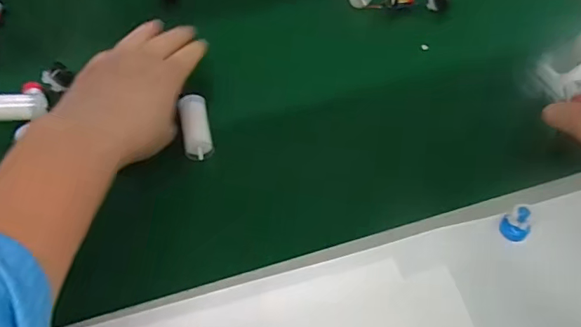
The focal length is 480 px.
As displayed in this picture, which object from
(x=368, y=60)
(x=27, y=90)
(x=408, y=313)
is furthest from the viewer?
(x=368, y=60)

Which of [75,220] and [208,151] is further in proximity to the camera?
[208,151]

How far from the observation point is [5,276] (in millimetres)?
217

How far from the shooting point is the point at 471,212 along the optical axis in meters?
0.322

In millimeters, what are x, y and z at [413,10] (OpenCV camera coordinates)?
(115, -142, 444)

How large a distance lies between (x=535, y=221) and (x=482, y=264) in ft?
0.156

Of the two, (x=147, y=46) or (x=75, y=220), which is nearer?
(x=75, y=220)

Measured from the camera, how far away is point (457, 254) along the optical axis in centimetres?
30.3

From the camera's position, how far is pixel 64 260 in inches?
10.10

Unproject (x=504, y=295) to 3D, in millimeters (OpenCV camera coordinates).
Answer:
(133, 82, 287)

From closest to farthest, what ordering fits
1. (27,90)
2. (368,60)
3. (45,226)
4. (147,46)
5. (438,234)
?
(45,226) → (438,234) → (147,46) → (27,90) → (368,60)

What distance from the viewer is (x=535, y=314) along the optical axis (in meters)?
0.279

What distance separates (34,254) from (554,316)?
289 mm

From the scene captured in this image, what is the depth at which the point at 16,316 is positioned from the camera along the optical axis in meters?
0.212

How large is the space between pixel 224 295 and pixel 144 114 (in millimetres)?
126

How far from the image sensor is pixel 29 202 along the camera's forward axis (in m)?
0.247

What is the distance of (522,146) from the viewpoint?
394mm

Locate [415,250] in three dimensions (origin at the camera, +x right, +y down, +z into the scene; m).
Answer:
(0.082, 0.057, 0.309)

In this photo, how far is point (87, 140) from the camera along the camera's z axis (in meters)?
0.283

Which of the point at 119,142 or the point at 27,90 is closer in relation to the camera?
the point at 119,142

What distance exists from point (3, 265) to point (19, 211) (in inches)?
1.24

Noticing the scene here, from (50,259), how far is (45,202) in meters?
0.029
